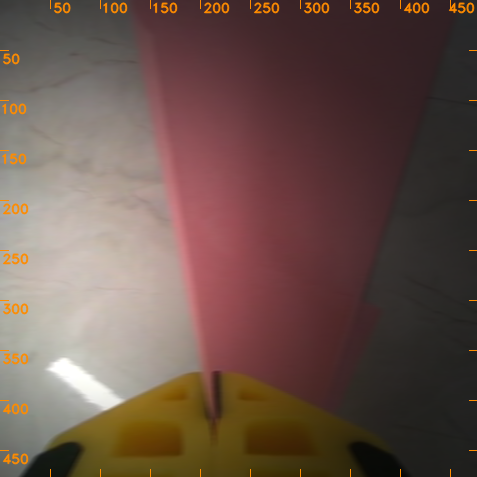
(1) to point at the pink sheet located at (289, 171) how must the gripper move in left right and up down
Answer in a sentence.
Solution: Before approaching the pink sheet located at (289, 171), the arm must first move 0.8 inches right and 1.5 inches up.
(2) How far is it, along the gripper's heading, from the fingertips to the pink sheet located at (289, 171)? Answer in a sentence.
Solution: The axial distance from the jaws to the pink sheet located at (289, 171) is 1.8 inches.
